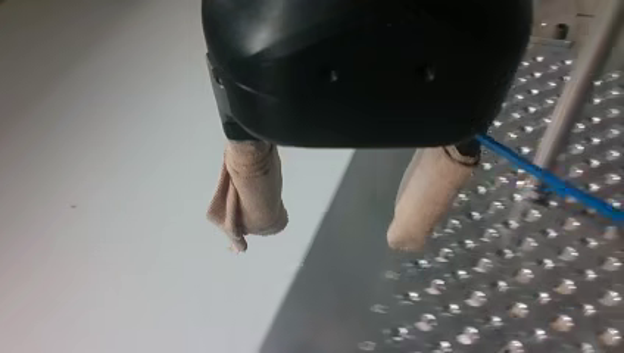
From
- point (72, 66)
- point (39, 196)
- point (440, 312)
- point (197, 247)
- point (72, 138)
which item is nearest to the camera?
point (440, 312)

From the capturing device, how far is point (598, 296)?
0.221 m

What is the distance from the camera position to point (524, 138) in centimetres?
29.3

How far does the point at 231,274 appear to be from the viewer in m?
0.250

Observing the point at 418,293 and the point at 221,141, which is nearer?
the point at 418,293

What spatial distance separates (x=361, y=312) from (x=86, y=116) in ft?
0.886

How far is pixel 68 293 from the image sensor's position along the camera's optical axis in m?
0.252

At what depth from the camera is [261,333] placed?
226 millimetres

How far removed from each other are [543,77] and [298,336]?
0.846 feet

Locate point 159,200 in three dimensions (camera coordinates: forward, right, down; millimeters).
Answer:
(290, -102, 7)

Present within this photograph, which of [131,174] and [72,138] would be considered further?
[72,138]

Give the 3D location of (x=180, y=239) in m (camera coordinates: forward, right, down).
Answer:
(0.269, -0.082, 0.029)

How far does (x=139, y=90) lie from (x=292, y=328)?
0.250 meters

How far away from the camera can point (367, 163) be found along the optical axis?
0.959 feet

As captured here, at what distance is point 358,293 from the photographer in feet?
0.768

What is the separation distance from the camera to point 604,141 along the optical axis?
0.284 m

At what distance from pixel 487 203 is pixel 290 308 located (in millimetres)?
129
